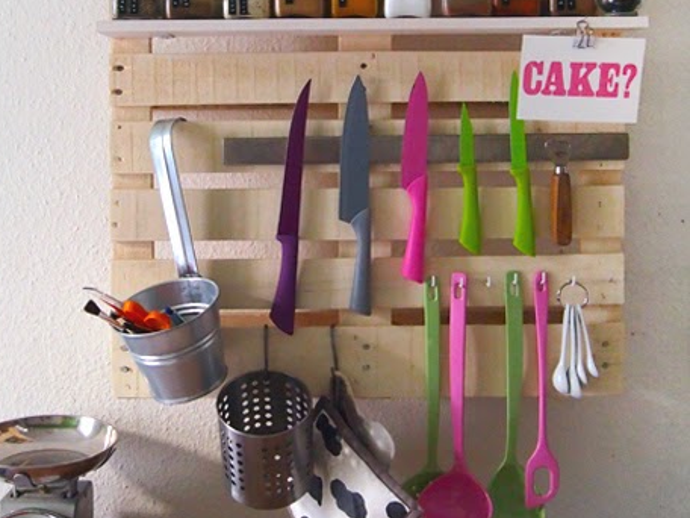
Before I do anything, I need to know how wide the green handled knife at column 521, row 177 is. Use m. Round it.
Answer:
about 0.02 metres
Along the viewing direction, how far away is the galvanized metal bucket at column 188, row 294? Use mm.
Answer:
about 1583 millimetres
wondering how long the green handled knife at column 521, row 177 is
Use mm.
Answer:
about 218 millimetres
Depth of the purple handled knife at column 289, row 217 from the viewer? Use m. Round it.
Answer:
about 1.59 metres
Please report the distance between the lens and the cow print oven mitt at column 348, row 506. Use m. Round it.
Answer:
about 1.54 metres
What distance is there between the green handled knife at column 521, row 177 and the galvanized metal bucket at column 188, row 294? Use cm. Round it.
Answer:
about 42 centimetres
